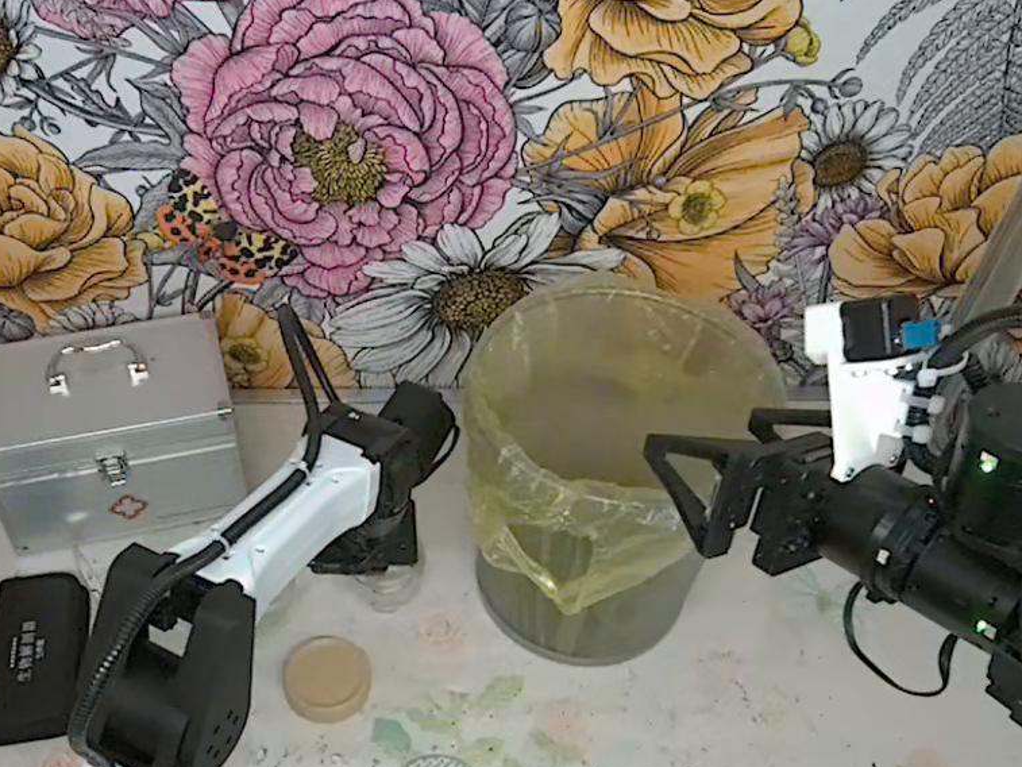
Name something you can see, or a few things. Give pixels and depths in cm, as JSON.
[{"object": "loose beige lid", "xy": [326, 679], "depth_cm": 98.7}]
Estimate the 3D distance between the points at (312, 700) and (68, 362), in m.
0.419
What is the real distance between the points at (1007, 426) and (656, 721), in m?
0.586
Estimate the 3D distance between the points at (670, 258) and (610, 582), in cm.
45.9
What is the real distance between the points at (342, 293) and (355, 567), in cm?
37.6
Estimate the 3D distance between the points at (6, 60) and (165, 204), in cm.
19.6
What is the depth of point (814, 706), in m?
0.970
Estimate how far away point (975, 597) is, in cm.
47.4
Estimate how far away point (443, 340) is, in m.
1.213
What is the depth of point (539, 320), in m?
0.924
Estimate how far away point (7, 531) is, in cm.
105.9
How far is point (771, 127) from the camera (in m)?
1.017
